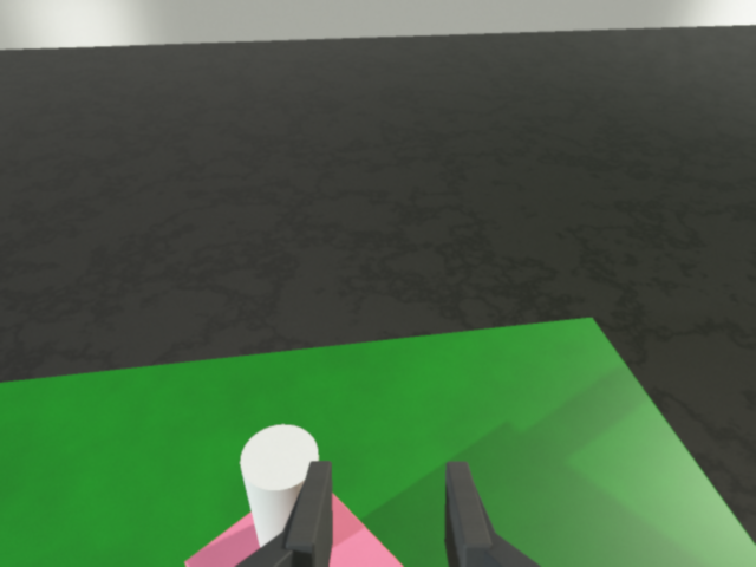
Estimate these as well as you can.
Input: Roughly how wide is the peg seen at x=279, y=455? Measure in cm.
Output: 2.4
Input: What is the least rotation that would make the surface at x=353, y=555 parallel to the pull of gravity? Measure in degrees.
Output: 90
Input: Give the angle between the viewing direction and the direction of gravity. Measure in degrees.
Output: 52
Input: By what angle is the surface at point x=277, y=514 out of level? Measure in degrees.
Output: 90
